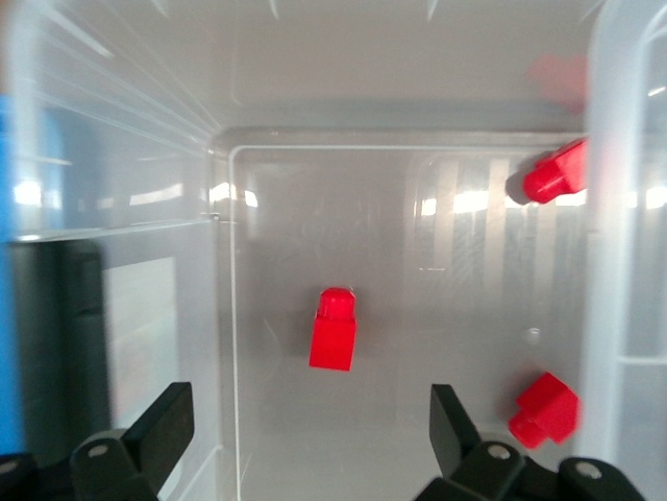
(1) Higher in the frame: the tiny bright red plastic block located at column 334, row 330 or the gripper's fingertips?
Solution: the tiny bright red plastic block located at column 334, row 330
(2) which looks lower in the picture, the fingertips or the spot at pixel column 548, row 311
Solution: the fingertips
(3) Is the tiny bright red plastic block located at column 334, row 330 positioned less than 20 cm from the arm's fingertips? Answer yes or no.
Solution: yes
